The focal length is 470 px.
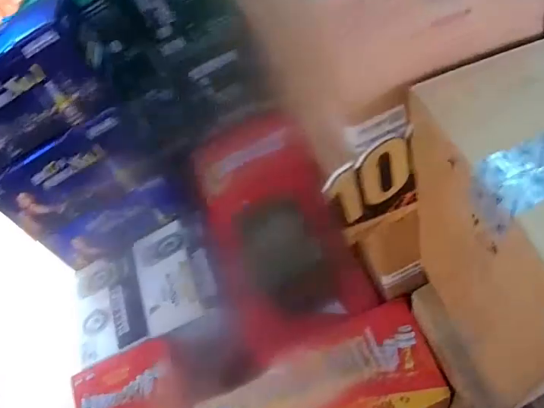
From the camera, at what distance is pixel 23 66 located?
0.703 metres

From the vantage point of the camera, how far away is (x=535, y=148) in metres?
0.355

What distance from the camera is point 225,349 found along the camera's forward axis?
93.3 centimetres

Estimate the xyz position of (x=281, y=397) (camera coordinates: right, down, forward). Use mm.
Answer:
(13, 309, 705)

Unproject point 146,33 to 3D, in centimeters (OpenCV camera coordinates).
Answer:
(-27.7, -38.2, 96.4)

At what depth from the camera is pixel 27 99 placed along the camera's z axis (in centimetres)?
76.8

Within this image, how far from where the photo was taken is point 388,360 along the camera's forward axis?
0.748m

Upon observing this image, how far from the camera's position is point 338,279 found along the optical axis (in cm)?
90.0

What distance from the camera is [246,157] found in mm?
1215

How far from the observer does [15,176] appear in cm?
87.6

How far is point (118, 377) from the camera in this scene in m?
0.922
